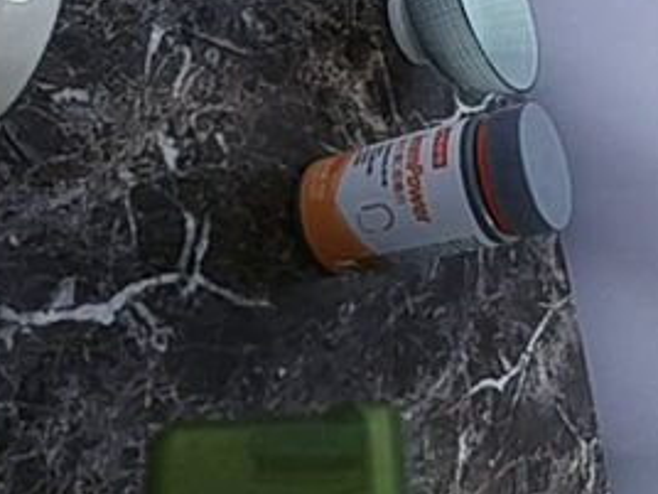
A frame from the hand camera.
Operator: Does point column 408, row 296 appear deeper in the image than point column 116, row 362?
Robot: yes
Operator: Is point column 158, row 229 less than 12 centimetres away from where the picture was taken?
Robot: no
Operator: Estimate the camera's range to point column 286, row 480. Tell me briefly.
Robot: Looks like 7.4 centimetres.
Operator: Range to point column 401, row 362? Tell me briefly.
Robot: 41.4 centimetres or so.
